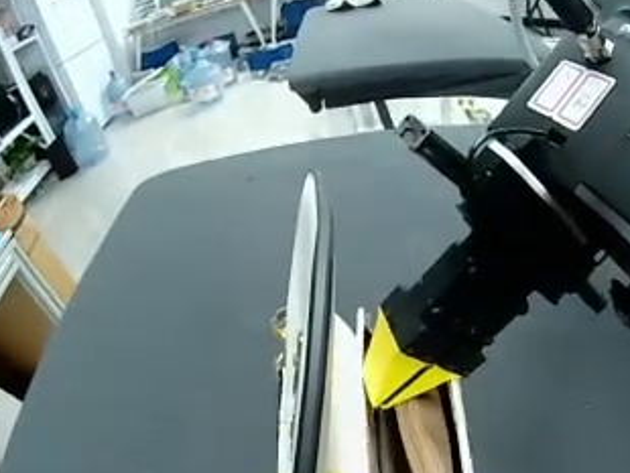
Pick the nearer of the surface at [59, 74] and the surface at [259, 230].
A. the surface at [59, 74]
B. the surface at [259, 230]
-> B
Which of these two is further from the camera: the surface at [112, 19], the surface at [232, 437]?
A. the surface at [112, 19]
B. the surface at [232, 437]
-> A
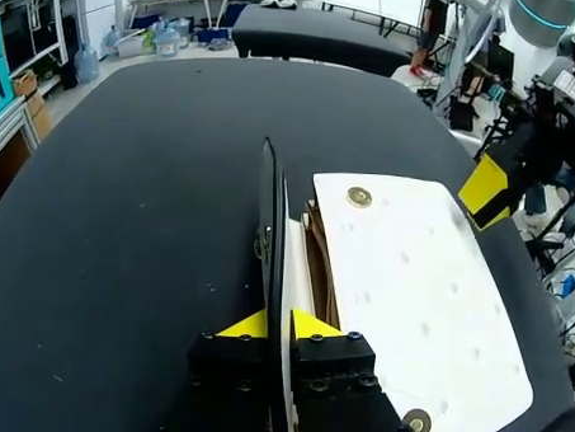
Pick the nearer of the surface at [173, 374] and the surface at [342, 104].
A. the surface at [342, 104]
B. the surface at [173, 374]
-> B
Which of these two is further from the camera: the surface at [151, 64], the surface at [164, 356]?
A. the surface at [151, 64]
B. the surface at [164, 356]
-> A
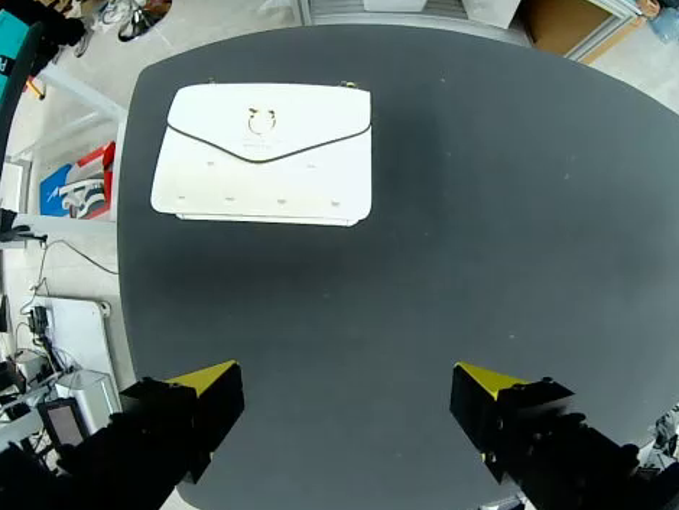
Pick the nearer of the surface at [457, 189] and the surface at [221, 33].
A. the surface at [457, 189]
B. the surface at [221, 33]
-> A
